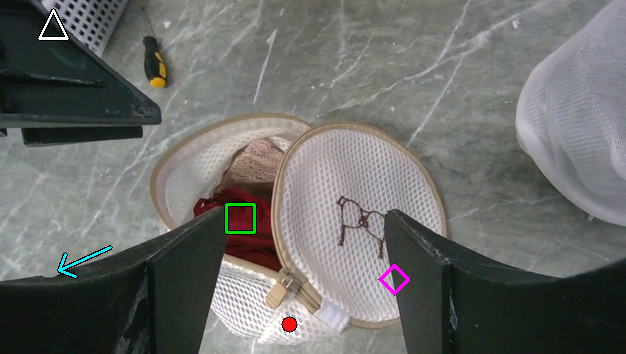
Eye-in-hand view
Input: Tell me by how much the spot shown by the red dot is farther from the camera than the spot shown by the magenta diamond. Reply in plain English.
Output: Roughly 7.5 centimetres.
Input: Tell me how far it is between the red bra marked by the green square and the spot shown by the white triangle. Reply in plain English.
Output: About 15.1 centimetres, straight-line.
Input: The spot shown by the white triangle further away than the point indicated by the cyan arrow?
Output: No
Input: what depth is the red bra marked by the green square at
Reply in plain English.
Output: Around 22.0 centimetres.
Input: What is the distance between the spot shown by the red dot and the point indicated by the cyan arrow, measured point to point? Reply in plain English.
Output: Estimated: 38.8 centimetres.
